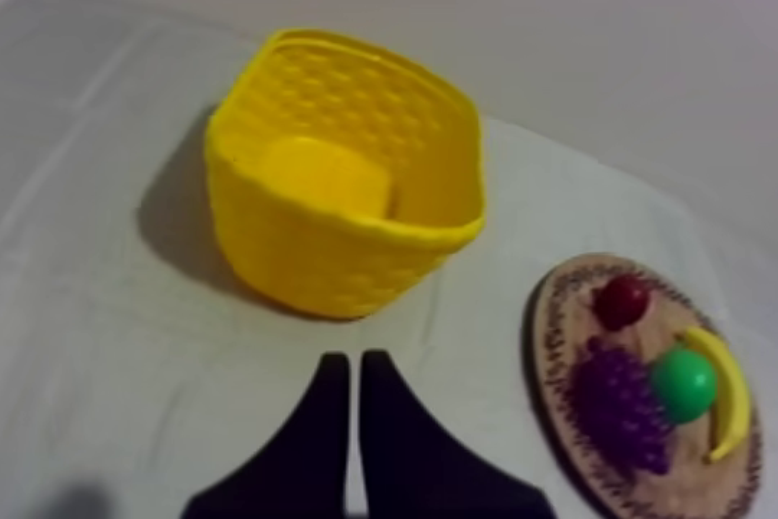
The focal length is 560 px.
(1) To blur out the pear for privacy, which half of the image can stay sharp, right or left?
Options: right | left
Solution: left
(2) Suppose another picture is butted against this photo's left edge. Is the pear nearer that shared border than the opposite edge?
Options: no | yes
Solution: no
